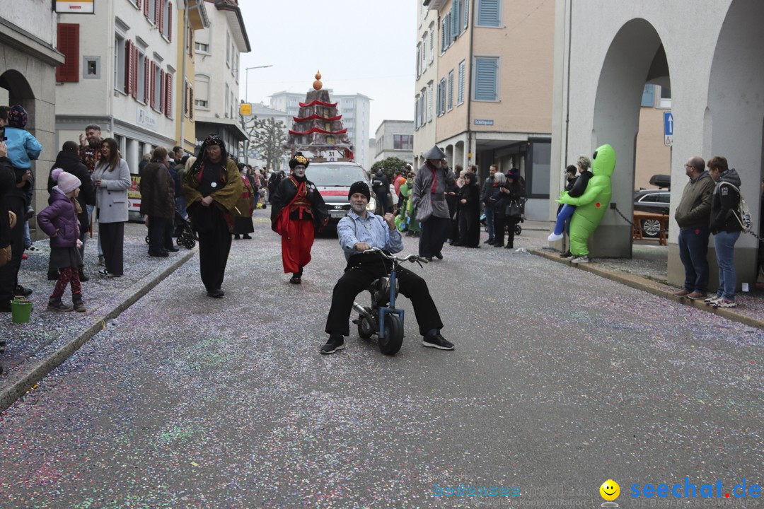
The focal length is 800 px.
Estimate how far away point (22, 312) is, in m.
7.176
